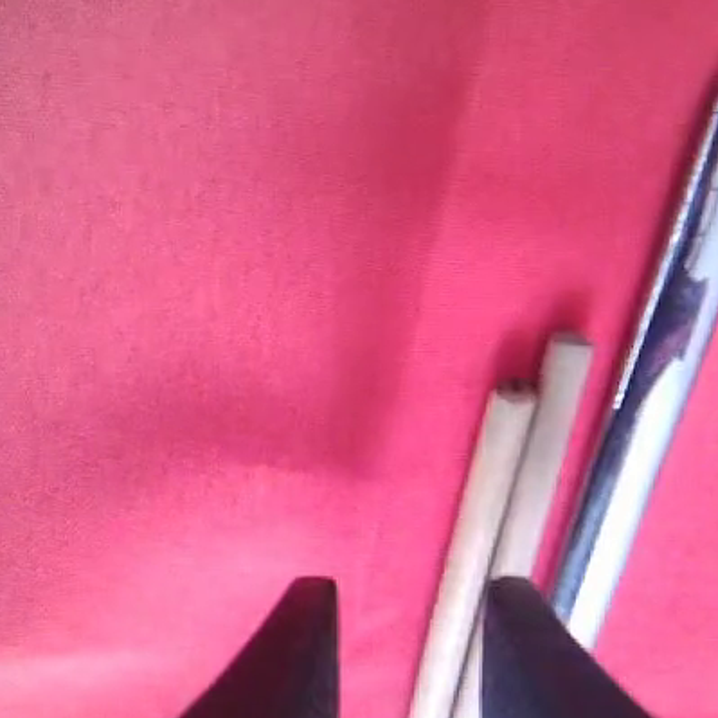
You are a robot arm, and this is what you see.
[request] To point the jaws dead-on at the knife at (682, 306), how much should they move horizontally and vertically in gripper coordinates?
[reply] Right 0.036 m; up 0.043 m
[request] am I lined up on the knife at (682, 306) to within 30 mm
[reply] No
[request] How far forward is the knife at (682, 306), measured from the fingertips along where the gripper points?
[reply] About 0.015 m
